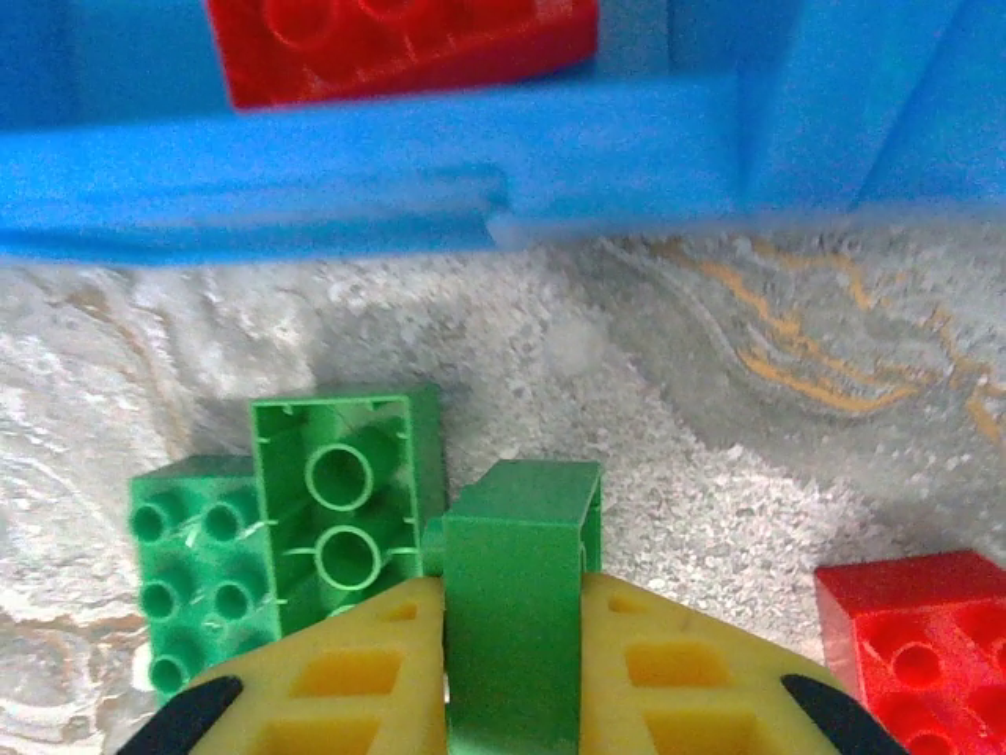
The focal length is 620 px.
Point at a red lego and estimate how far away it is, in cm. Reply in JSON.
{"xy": [288, 51], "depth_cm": 10.6}
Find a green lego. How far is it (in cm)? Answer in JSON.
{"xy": [197, 527], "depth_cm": 12.4}
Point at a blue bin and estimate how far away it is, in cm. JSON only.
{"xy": [714, 110], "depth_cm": 6.5}
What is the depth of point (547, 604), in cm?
8.1
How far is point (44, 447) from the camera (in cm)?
14.9
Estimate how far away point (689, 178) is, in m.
0.07
